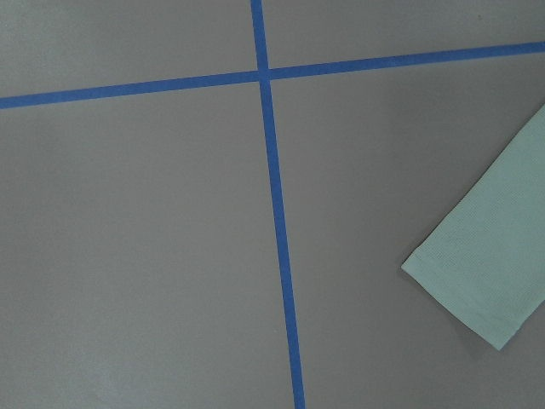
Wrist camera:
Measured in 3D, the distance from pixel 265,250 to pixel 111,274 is 14.6 cm.
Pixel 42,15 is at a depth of 36.3 cm.
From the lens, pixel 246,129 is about 36.9 cm away.
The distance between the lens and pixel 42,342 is 37.6 cm.
